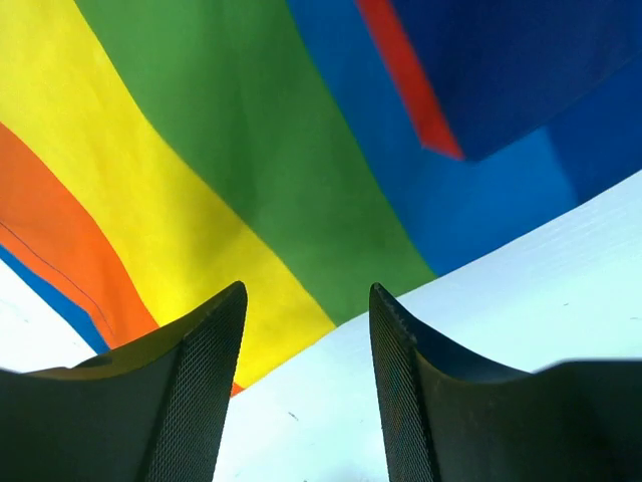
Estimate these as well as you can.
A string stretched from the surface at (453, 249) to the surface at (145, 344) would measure 174 mm.
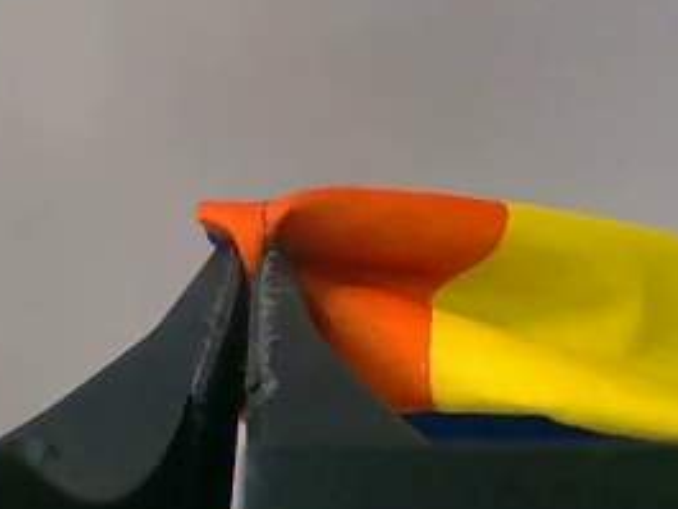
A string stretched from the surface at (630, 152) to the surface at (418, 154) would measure 176 mm.
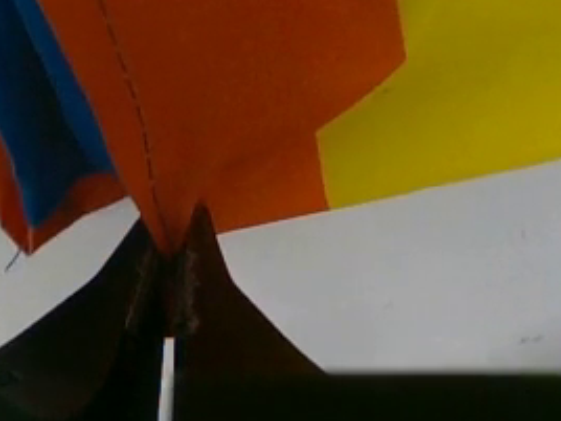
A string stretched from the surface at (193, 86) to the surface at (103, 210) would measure 41 mm.
